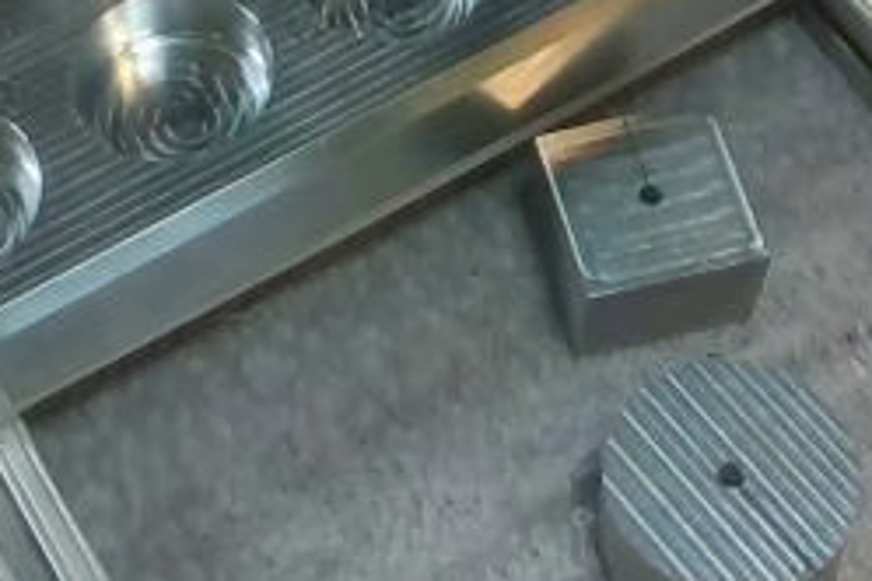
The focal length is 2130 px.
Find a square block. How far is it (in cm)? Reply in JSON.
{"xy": [649, 222], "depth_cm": 43.5}
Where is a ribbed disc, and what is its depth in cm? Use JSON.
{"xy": [723, 495], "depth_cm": 40.7}
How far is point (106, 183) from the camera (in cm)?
41.4
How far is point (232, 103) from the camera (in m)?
0.424
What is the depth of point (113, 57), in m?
0.428
